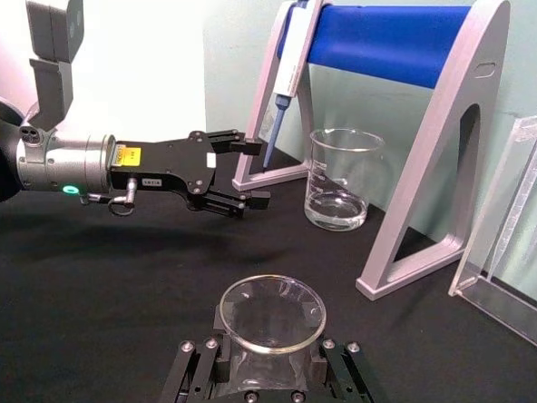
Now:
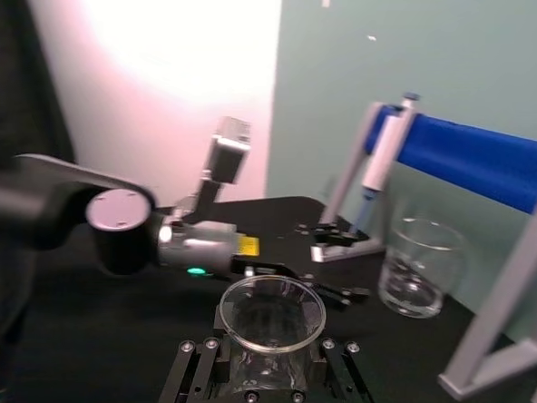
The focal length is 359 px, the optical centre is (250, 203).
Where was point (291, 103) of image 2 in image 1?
[217, 31]
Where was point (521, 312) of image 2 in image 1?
[441, 212]
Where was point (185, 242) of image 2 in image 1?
[47, 155]
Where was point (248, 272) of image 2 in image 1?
[131, 185]
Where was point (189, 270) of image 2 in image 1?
[64, 191]
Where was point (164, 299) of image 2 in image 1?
[63, 238]
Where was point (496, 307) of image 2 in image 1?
[404, 196]
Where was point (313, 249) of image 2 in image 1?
[208, 156]
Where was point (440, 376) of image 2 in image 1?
[358, 280]
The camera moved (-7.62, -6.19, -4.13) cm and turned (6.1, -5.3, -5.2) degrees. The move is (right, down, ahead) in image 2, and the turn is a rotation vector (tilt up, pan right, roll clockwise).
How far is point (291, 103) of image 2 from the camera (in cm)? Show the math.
Match in image 1: (217, 31)
Lens distortion: small
Without the rotation = (217, 31) rotated by (-6.1, 5.3, 5.2) degrees = (264, 75)
Disparity in y = 75 − 103 = -28 px
Pixels from centre = 75 − 203 = -128 px
Depth = (focal length × move down − pixels from centre × move ahead) ÷ disparity = (359 × (-6.19) − (-128) × (-4.13)) ÷ (-28) = (-2222.21 − 528.64) ÷ (-28) = -2750.85 ÷ (-28) = 98.2 cm
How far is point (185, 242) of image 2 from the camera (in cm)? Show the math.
Match in image 1: (47, 155)
Lens distortion: small
Without the rotation = (47, 155) rotated by (-6.1, 5.3, 5.2) degrees = (94, 179)
Disparity in x = 94 − 185 = -91 px
Pixels from centre = 94 − 250 = -156 px
Depth = (focal length × move right − pixels from centre × move ahead) ÷ disparity = (359 × (-7.62) − (-156) × (-4.13)) ÷ (-91) = (-2735.58 − 644.28) ÷ (-91) = -3379.86 ÷ (-91) = 37.1 cm
